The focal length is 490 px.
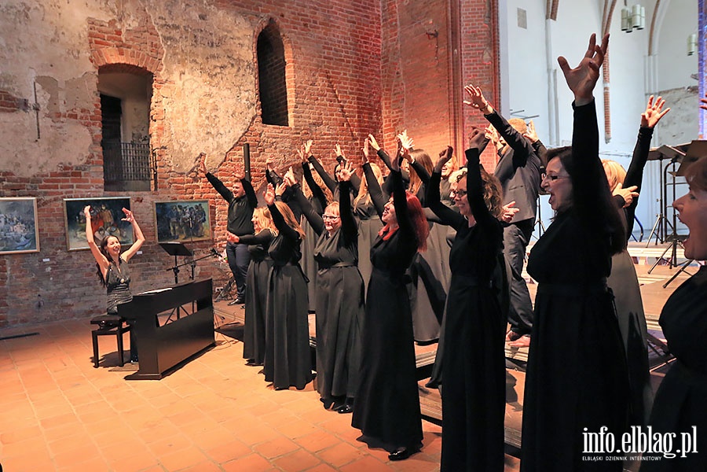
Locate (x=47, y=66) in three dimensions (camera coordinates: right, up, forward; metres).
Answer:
(-5.16, 2.86, 8.28)

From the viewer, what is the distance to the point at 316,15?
11633 millimetres

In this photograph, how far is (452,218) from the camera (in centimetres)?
332

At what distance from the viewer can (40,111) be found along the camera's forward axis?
8.20m

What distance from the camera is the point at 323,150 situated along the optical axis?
39.0 ft

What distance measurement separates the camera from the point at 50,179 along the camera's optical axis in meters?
8.31

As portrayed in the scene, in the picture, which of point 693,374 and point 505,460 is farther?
point 505,460

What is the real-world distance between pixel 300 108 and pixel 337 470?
932 centimetres

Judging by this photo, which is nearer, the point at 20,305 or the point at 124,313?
the point at 124,313

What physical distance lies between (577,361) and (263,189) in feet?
30.6

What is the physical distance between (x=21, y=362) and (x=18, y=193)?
319 centimetres

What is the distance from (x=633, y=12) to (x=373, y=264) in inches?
585

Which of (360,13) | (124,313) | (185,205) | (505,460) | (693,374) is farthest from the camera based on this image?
(360,13)

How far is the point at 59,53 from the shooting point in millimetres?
8391

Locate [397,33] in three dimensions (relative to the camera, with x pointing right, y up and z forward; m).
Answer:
(1.10, 5.12, 12.43)

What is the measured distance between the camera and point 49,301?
8.33 metres

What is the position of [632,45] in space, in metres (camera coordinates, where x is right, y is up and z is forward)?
(11.27, 7.69, 19.81)

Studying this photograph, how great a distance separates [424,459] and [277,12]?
33.6 feet

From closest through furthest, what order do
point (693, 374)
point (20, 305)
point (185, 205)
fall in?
1. point (693, 374)
2. point (20, 305)
3. point (185, 205)

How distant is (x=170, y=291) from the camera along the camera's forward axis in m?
5.84

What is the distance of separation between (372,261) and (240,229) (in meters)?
4.57

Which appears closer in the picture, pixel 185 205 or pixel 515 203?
pixel 515 203

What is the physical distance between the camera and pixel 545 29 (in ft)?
52.0
